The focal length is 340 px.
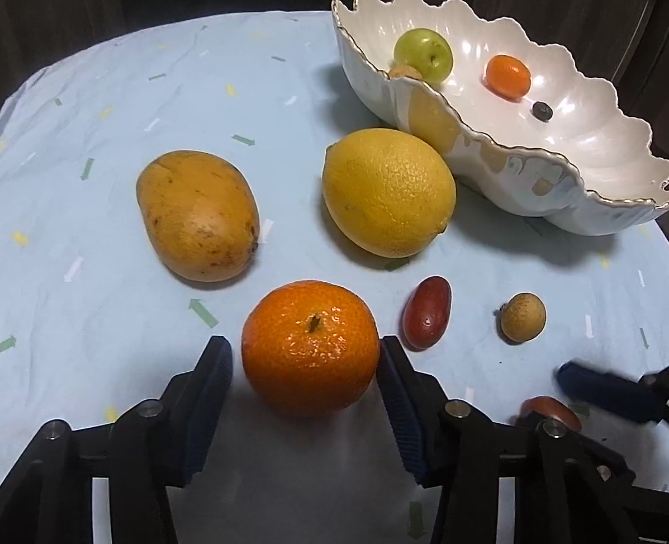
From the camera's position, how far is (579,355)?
5.73 inches

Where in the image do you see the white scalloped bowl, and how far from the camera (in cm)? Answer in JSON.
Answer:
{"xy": [587, 156], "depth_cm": 23.1}

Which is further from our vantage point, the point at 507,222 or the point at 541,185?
the point at 507,222

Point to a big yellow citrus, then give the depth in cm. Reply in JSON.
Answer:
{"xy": [388, 192], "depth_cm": 12.6}

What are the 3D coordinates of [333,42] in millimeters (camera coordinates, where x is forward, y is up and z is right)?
(278, 220, 4)

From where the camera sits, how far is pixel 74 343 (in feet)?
0.365

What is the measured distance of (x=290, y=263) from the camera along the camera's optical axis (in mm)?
151

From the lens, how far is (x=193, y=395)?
3.26 inches

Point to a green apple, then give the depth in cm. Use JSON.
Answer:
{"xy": [423, 53], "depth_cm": 21.1}

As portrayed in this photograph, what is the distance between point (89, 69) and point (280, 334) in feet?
1.030

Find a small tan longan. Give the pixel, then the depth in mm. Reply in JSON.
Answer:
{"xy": [522, 318], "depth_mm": 136}

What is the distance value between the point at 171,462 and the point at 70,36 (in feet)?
2.106

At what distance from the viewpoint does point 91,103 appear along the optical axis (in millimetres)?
190

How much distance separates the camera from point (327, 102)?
22.0 centimetres

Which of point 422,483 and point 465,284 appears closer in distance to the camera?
point 422,483

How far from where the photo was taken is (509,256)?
17.3 cm

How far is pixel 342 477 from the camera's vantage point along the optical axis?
10.8cm

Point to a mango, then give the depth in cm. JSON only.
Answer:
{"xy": [197, 214], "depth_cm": 11.8}

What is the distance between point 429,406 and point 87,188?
19.3cm

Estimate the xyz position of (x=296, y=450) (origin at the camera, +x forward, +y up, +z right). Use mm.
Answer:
(111, -64, -12)

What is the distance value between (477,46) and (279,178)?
267 mm

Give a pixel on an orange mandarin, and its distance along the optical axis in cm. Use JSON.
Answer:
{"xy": [310, 346], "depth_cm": 9.7}
